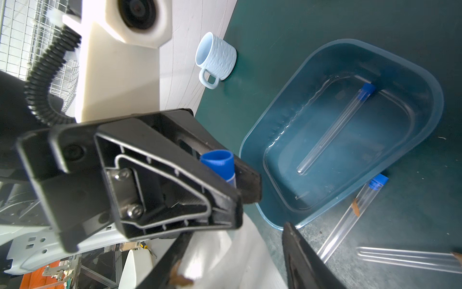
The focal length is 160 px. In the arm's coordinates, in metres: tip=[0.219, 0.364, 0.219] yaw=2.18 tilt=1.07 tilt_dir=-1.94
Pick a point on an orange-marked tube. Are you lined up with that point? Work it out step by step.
Orange-marked tube: pixel (350, 215)
Going straight down, the gripper lands at: (343, 217)
Gap right in the picture ~ 0.009 m
Gap up in the picture ~ 0.003 m
Picture right, in the arm's axes = (cos(yaw), sin(yaw)) = (cos(2.18), sin(2.18)) = (-0.572, 0.820)
Picture up, in the arm's axes = (-sin(yaw), cos(yaw)) = (-0.820, -0.572)
Move = gap right * picture right + gap up * picture up = 0.009 * (-0.572, 0.820) + 0.003 * (-0.820, -0.572) = (-0.008, 0.006) m
New position = tip + move = (0.219, 0.364) + (-0.008, 0.006) = (0.211, 0.370) m
Length of the move = sqrt((-0.008)**2 + 0.006**2) = 0.010 m
Lined up (within 0.02 m)? 0.010 < 0.02, so yes
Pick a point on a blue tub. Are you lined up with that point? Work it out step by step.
Blue tub: pixel (274, 112)
Going straight down, the gripper lands at: (343, 217)
Gap right in the picture ~ -0.060 m
Gap up in the picture ~ 0.157 m
Picture right, in the arm's axes = (cos(yaw), sin(yaw)) = (cos(2.18), sin(2.18)) = (-0.572, 0.820)
Picture up, in the arm's axes = (-sin(yaw), cos(yaw)) = (-0.820, -0.572)
Move = gap right * picture right + gap up * picture up = -0.060 * (-0.572, 0.820) + 0.157 * (-0.820, -0.572) = (-0.094, -0.139) m
New position = tip + move = (0.219, 0.364) + (-0.094, -0.139) = (0.125, 0.225) m
Length of the move = sqrt((-0.094)**2 + (-0.139)**2) = 0.168 m
Lined up (within 0.02 m)? 0.168 >= 0.02, so no
